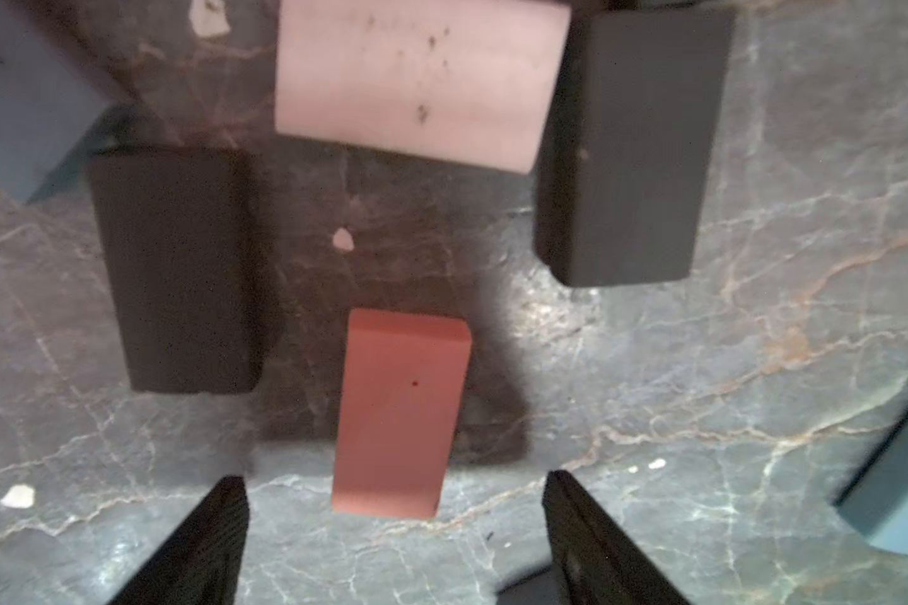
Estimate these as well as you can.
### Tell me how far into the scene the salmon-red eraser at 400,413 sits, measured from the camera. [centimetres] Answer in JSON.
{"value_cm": 8.8}

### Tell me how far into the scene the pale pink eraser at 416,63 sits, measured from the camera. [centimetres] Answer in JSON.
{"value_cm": 6.7}

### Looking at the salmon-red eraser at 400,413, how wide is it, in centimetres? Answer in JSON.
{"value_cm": 2.5}

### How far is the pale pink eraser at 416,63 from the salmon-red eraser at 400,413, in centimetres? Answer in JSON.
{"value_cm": 6.3}

